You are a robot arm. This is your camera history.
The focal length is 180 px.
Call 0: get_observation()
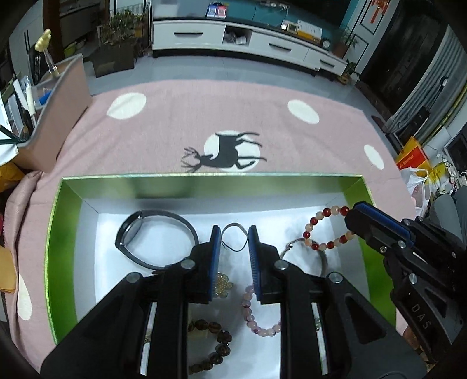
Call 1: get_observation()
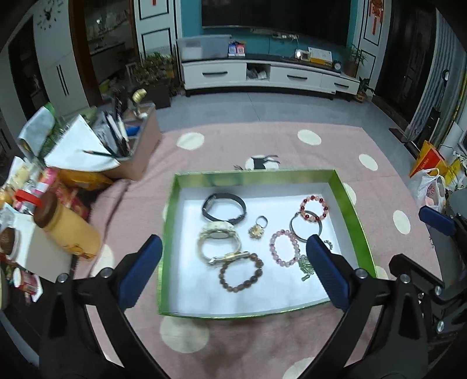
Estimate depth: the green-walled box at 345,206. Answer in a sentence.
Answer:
It's roughly 251 mm from the lens.
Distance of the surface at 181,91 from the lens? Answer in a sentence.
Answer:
It's roughly 1645 mm from the lens.
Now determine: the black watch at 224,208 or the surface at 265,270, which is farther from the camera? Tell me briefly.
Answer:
Looks like the black watch at 224,208.
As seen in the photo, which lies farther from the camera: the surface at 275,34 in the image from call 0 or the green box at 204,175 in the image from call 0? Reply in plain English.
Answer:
The surface at 275,34 in the image from call 0, by depth.
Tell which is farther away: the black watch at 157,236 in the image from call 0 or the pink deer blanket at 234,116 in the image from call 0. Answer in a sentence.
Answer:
The pink deer blanket lies farther out.
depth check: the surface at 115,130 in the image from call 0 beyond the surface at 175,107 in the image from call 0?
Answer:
no
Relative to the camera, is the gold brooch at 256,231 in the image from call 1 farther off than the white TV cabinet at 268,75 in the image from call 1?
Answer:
no
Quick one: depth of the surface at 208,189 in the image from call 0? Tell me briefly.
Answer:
About 130 mm from the camera.
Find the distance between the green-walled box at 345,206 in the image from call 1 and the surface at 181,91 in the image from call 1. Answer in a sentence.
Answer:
It comes to 1871 mm.
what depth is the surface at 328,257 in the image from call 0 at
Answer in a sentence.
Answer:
It's about 175 mm away.
